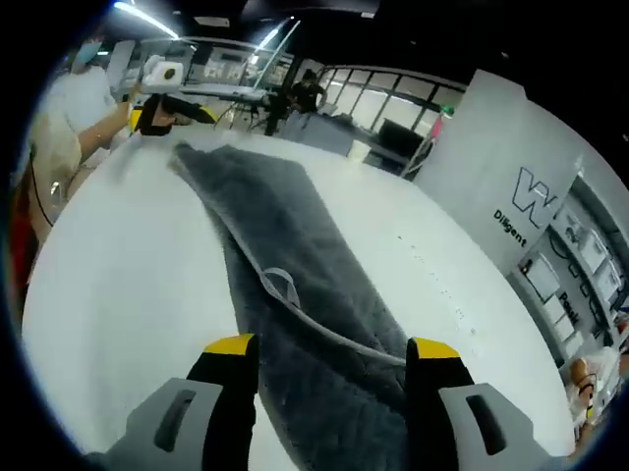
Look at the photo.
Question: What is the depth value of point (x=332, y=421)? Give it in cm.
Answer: That's 10.7 cm.

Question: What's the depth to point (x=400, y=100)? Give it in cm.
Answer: Roughly 321.5 cm.

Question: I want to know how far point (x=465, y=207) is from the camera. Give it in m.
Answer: Looks like 2.067 m.

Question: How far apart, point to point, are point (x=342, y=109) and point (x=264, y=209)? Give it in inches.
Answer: roughly 217.0 in

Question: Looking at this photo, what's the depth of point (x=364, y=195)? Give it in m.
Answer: The camera is 0.495 m from point (x=364, y=195).

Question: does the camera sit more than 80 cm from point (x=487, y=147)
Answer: Yes.

